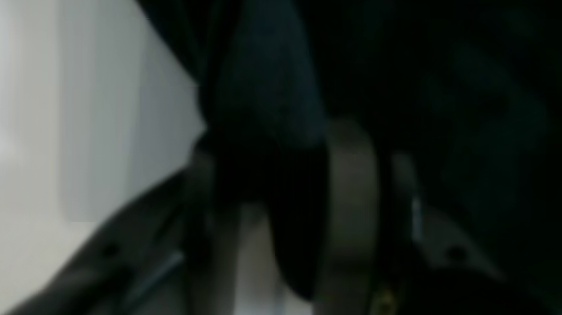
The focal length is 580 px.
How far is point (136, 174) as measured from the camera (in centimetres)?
12.5

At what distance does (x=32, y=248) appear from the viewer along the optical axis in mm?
122

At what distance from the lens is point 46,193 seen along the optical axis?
12.4 centimetres

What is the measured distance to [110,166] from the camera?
0.13 metres

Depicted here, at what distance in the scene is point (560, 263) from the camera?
12.4 centimetres

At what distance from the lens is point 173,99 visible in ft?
0.42

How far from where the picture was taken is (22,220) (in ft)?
0.40

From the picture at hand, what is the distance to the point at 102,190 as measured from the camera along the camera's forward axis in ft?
0.41

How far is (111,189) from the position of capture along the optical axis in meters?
0.12
